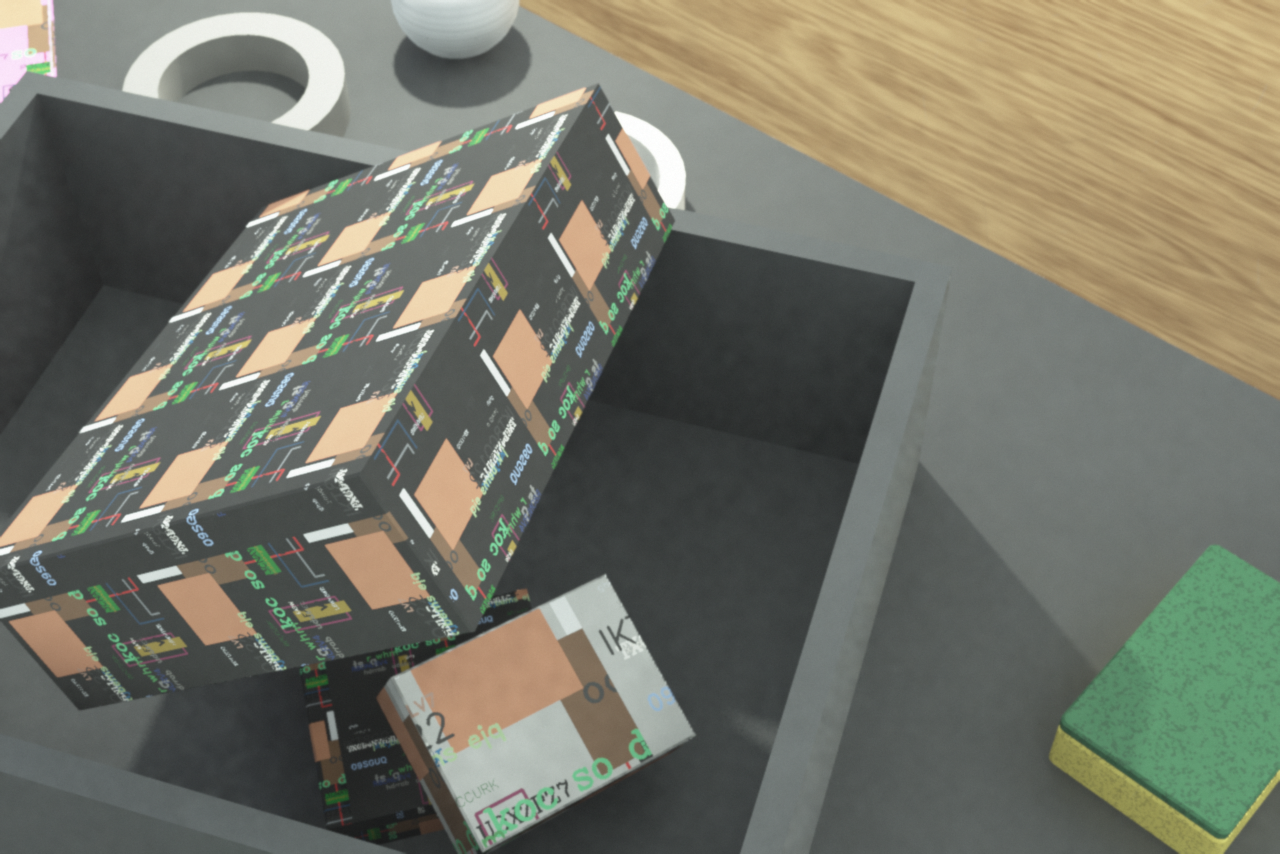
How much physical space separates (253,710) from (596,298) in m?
0.220

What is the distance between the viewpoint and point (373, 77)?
95.8 cm

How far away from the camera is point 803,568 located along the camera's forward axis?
0.754 meters

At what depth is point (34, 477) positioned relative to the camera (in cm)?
78.9

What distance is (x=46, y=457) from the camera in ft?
2.612

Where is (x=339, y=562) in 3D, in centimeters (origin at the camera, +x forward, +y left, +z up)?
(53.4, 8.8, -4.0)

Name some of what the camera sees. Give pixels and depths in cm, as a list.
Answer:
- box (341, 416): 54.6 cm

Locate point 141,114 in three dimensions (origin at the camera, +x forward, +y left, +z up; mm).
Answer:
(761, 207, 130)

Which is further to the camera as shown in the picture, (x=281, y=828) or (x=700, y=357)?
(x=700, y=357)

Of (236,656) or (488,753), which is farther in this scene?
(488,753)

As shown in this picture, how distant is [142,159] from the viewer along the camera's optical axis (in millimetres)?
782

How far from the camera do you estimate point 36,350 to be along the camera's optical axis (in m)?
0.817

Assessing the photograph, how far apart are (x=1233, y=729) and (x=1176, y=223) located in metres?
0.639

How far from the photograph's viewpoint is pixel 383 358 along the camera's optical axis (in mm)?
566

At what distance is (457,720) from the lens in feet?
2.087

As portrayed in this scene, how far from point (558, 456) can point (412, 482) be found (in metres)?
0.080

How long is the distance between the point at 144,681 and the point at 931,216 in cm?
92.1

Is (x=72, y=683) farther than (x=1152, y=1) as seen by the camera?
No
